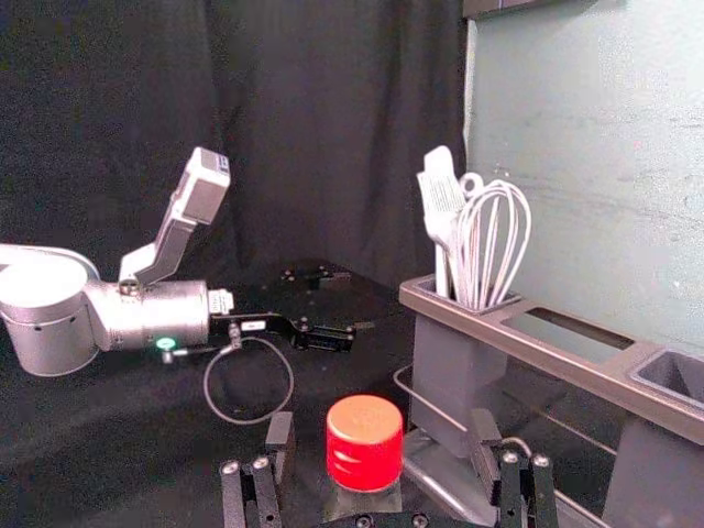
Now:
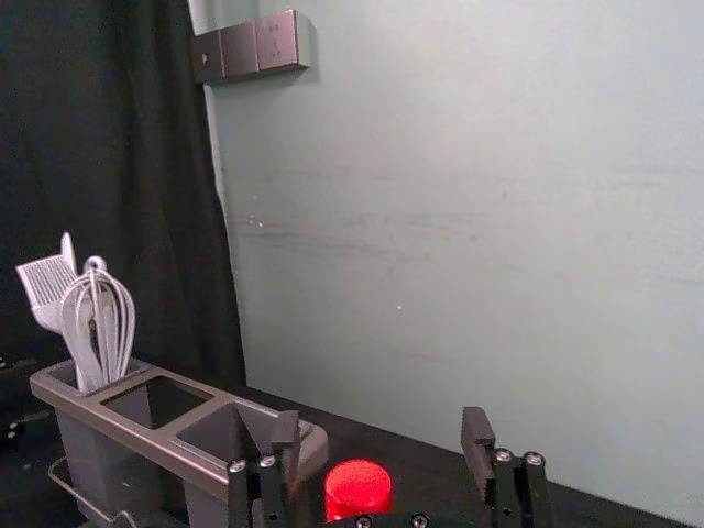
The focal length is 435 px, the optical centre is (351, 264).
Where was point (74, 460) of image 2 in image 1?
[427, 373]
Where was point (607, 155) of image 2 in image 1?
out of view
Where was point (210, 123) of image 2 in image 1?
[468, 62]
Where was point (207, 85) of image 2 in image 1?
[472, 20]
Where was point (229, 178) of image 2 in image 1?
[478, 122]
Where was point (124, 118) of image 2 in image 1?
[390, 54]
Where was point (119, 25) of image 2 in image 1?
out of view
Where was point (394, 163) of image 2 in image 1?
out of view
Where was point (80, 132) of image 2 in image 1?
[351, 68]
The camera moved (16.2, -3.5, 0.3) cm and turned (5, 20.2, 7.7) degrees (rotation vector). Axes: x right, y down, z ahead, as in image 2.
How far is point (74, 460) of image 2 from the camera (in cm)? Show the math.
Same point in image 1: (427, 373)
Lens distortion: small
Corrected for the turn = (427, 373) rotated by (-5, -20.2, -7.7) degrees = (289, 413)
Parallax in x = 289 - 74 = 215 px
Pixels from centre = 289 - 351 = -62 px
Depth = (focal length · move right - pixels from centre · move ahead) / parallax = (435 · 16.2 - (-62) · 0.3) / 215 = (7047 - (-18.6)) / 215 = 7065.6 / 215 = 32.9 cm
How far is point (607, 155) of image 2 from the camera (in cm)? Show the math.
Same point in image 1: out of view, so can't triangulate
Depth ≈ 57.8 cm
